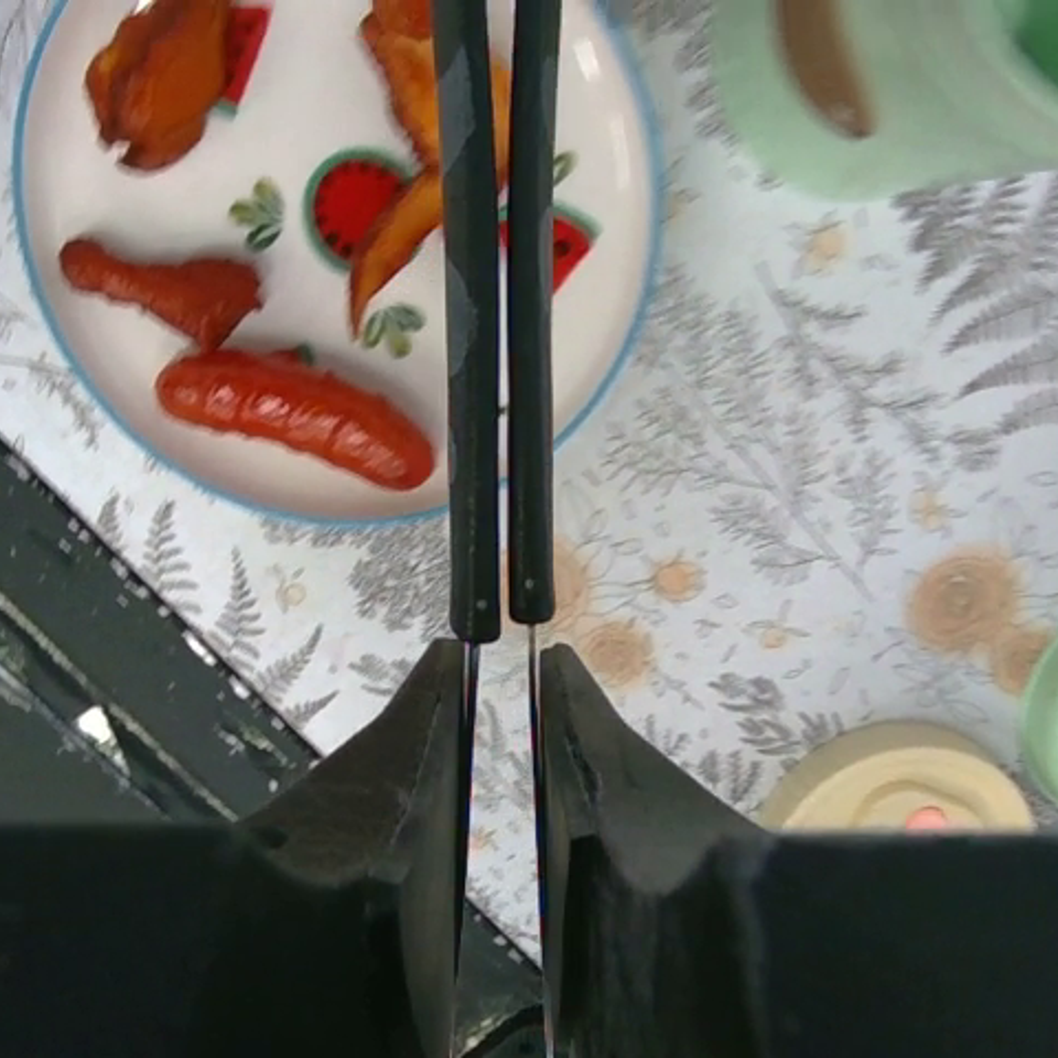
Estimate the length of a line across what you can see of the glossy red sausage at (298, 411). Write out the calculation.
Real span ~ 2.6 cm
Endpoints: (288, 446), (313, 368)
Span in pixels = sqrt((313 - 288)**2 + (446 - 368)**2) = 82 px
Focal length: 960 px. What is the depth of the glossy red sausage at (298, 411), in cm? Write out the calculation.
Distance from the camera = focal length * real span / span in pixels = 960 * 2.6 / 82 = 30.4 cm
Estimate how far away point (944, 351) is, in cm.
35.1
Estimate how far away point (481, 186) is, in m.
0.114
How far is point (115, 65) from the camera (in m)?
0.272
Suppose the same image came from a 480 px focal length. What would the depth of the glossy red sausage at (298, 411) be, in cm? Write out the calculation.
Distance from the camera = focal length * real span / span in pixels = 480 * 2.6 / 82 = 15.2 cm
